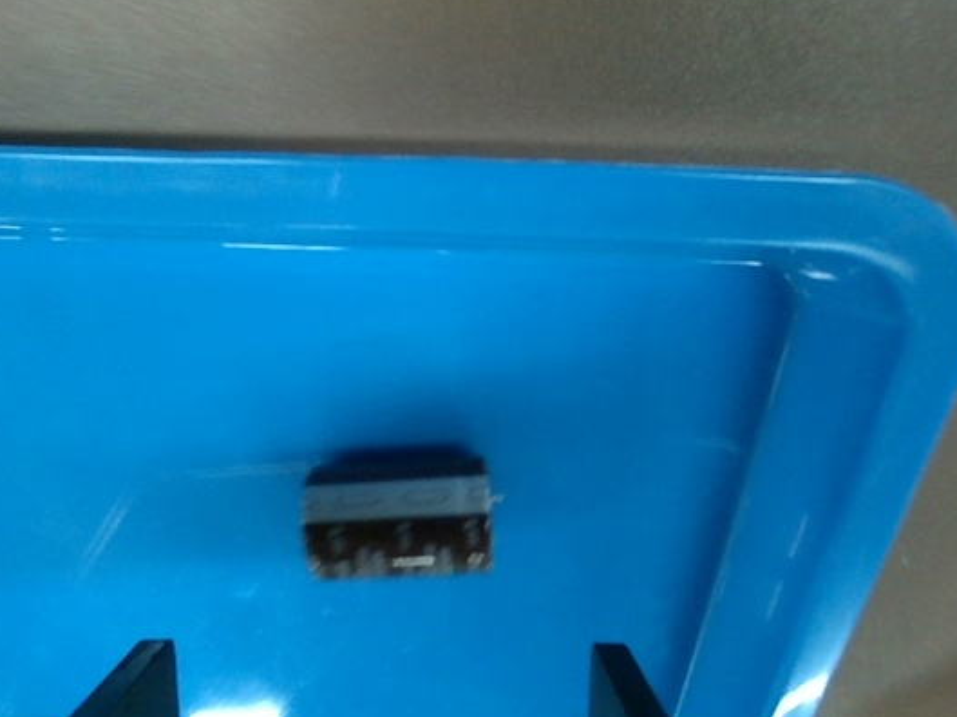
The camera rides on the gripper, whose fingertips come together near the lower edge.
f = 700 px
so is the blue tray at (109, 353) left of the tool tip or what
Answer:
Yep.
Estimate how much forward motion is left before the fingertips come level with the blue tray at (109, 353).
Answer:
~2 cm.
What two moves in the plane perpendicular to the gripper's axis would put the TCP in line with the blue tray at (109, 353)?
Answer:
Left: 7 cm, then up: 8 cm.
